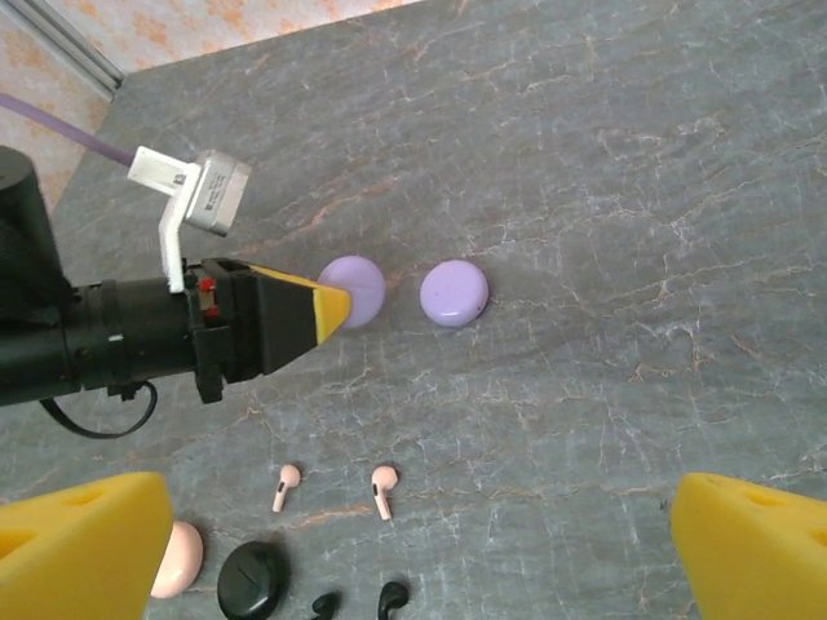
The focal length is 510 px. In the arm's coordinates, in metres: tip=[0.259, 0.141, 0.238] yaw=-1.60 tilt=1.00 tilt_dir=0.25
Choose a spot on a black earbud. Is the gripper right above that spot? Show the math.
Black earbud: at (394, 594)
Where the gripper would land: (582, 544)
Gap right in the picture ≈ -0.109 m
Gap up in the picture ≈ -0.025 m
Picture right, in the arm's axes = (cos(yaw), sin(yaw)) = (cos(-1.60), sin(-1.60)) = (-0.029, -1.000)
Picture up, in the arm's axes = (-sin(yaw), cos(yaw)) = (1.000, -0.029)
Move = gap right × picture right + gap up × picture up = -0.109 × (-0.029, -1.000) + (-0.025) × (1.000, -0.029) = (-0.022, 0.110) m
New position = tip + move = (0.259, 0.141) + (-0.022, 0.110) = (0.237, 0.251) m
Distance to move = √((-0.022)² + 0.110²) = 0.112 m
Lined up (within 0.02 m)? 0.112 ≥ 0.02, so no
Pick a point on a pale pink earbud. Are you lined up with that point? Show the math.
Pale pink earbud: at (383, 478)
Where the gripper would land: (582, 544)
Gap right in the picture ≈ -0.118 m
Gap up in the picture ≈ 0.041 m
Picture right, in the arm's axes = (cos(yaw), sin(yaw)) = (cos(-1.60), sin(-1.60)) = (-0.029, -1.000)
Picture up, in the arm's axes = (-sin(yaw), cos(yaw)) = (1.000, -0.029)
Move = gap right × picture right + gap up × picture up = -0.118 × (-0.029, -1.000) + 0.041 × (1.000, -0.029) = (0.044, 0.117) m
New position = tip + move = (0.259, 0.141) + (0.044, 0.117) = (0.303, 0.258) m
Distance to move = √(0.044² + 0.117²) = 0.125 m
Lined up (within 0.02 m)? 0.125 ≥ 0.02, so no
